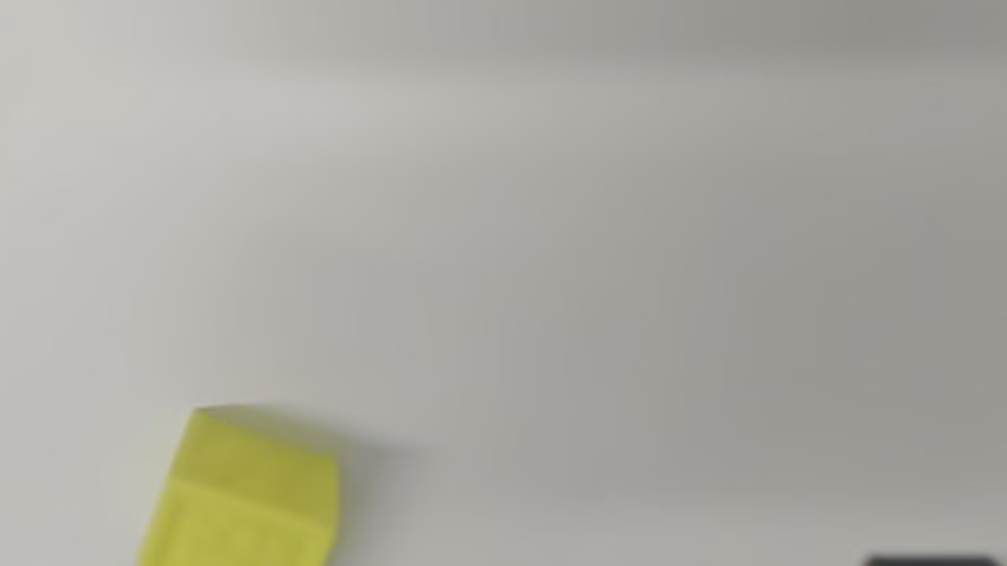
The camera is 15.2 in above the table.
